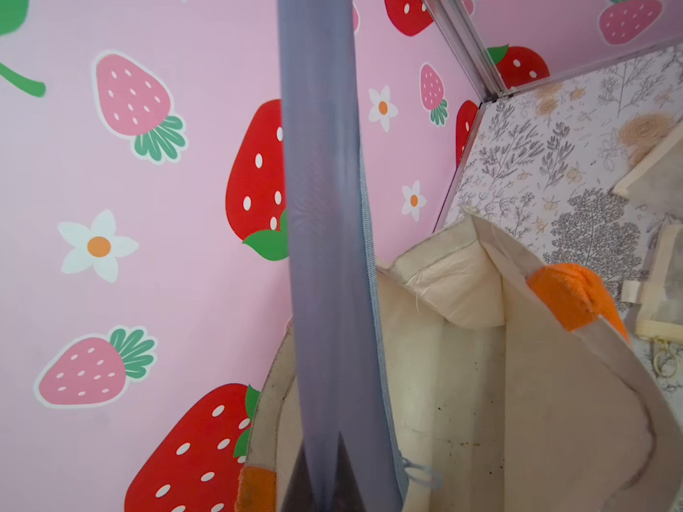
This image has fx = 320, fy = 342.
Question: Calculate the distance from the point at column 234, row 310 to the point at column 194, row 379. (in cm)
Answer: 7.5

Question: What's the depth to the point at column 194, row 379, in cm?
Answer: 32.1

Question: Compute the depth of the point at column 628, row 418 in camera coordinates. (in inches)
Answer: 7.0

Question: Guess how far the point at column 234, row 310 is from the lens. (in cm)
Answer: 34.8

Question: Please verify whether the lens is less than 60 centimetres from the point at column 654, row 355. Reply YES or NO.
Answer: YES

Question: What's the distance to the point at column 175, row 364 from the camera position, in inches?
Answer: 12.2

